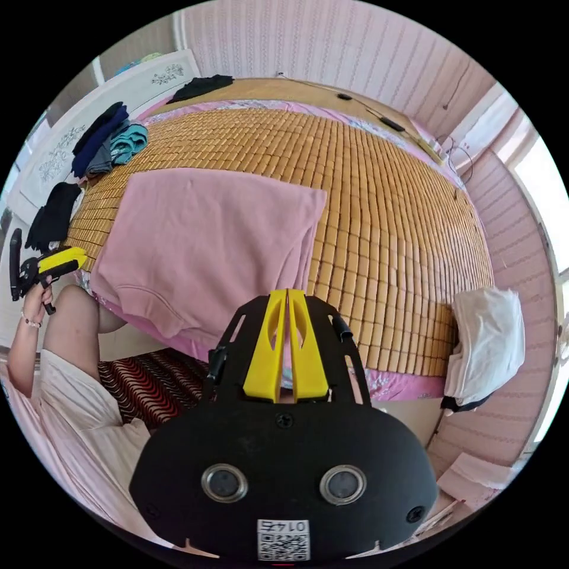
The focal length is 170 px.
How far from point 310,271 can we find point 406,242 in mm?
299

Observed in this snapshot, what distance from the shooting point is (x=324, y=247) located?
1.144 feet

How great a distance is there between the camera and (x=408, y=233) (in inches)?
15.00

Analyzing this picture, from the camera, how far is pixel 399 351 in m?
0.312

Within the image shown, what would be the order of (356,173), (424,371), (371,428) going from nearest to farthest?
(371,428) → (424,371) → (356,173)

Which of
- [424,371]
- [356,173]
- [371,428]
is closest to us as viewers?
[371,428]

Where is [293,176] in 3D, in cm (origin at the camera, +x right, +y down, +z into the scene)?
(2.4, -31.6, 39.7)

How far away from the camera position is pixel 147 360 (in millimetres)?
461

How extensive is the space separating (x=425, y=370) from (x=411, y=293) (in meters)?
0.208

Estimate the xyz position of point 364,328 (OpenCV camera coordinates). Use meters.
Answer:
(0.166, 0.078, 0.318)

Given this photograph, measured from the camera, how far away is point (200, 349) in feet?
0.962

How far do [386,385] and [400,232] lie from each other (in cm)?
39.3

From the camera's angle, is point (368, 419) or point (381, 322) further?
point (381, 322)

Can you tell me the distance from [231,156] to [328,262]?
1.510 feet

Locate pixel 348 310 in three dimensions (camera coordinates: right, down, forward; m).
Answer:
(0.130, 0.040, 0.323)

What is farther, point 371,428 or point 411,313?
point 411,313

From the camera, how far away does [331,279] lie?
0.335 meters

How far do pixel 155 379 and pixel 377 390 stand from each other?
0.651m

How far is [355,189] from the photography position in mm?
402

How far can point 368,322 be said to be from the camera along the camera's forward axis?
32.1 centimetres

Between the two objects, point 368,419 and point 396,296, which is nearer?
point 368,419

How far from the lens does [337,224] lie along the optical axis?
364 millimetres

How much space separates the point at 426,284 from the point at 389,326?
17.7 cm
